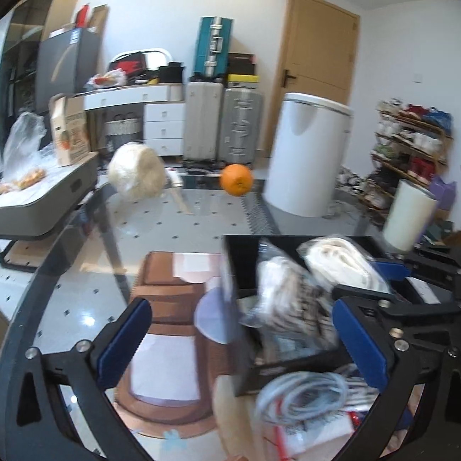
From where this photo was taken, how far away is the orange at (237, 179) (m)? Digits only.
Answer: 0.400
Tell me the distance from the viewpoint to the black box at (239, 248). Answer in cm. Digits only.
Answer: 19.6
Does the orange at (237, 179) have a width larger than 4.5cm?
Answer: Yes
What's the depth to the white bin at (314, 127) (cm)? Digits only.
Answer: 31.9
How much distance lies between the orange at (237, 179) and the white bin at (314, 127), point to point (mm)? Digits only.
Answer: 171
